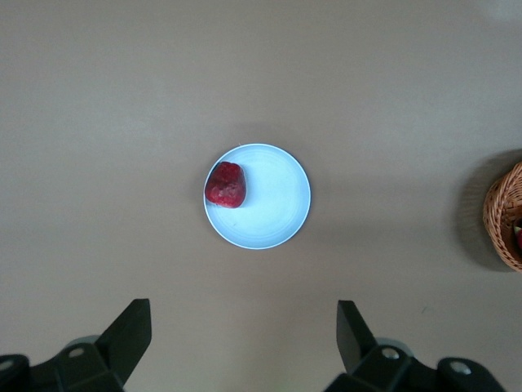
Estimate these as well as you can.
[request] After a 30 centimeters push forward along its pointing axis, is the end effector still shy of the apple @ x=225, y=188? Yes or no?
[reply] Yes
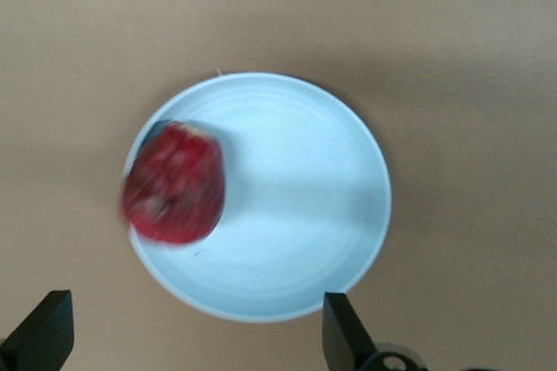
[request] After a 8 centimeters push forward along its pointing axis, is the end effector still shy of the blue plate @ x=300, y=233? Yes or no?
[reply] Yes
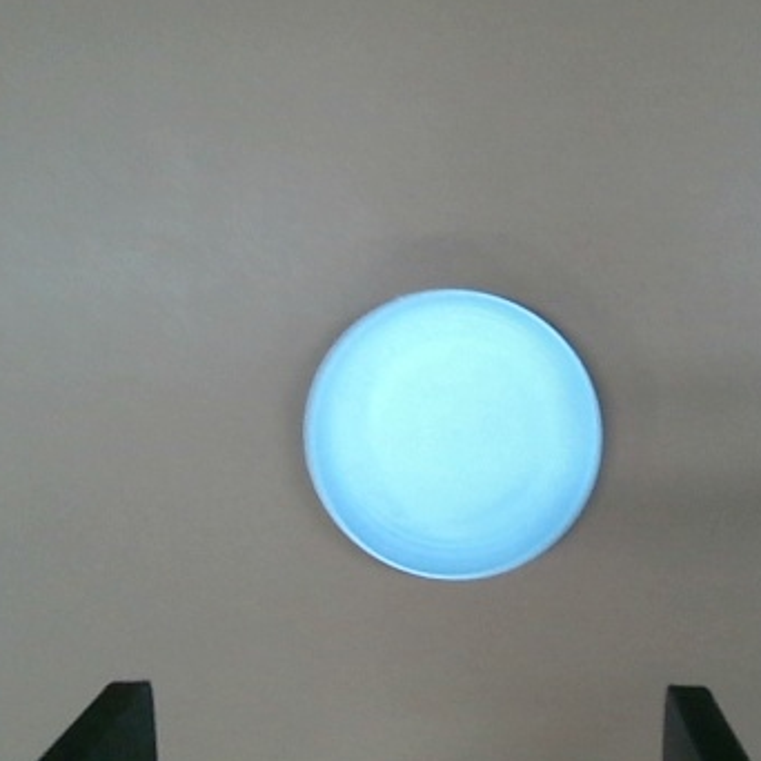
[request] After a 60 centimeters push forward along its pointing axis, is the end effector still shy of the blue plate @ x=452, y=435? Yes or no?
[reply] No
